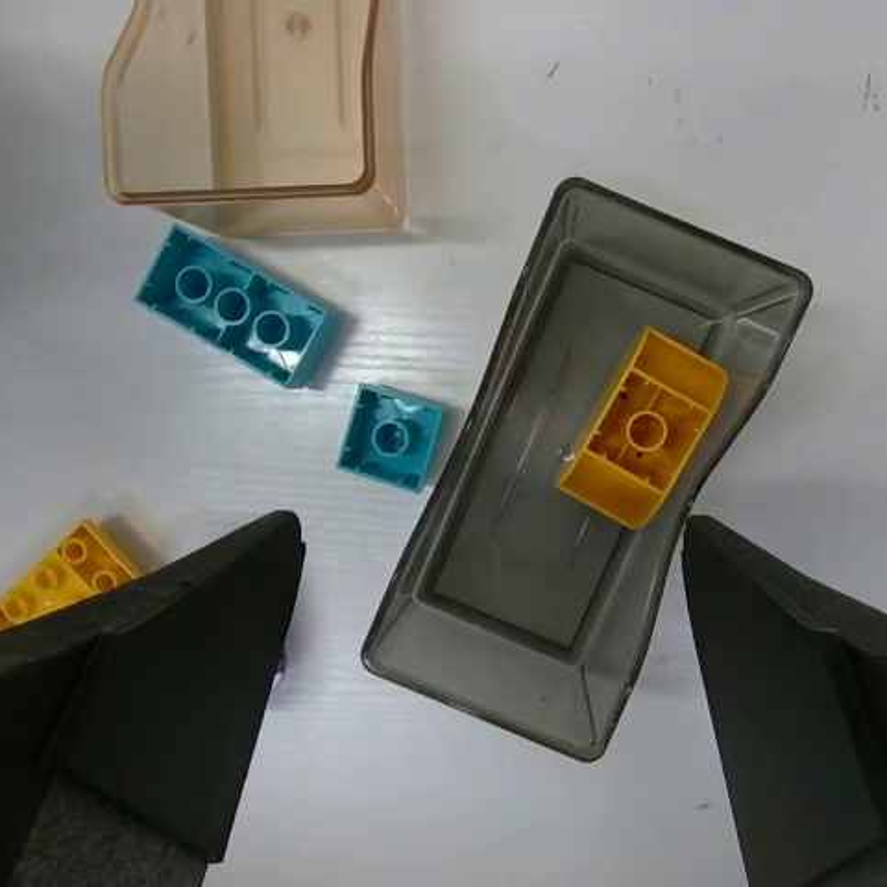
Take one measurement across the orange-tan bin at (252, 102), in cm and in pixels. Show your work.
Actual span ≈ 9.9 cm
Edge pixels: (102, 119), (400, 119)
Span in pixels = 400 − 102 = 298 px
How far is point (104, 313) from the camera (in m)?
0.28
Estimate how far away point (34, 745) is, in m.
0.07
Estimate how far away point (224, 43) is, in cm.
26.9
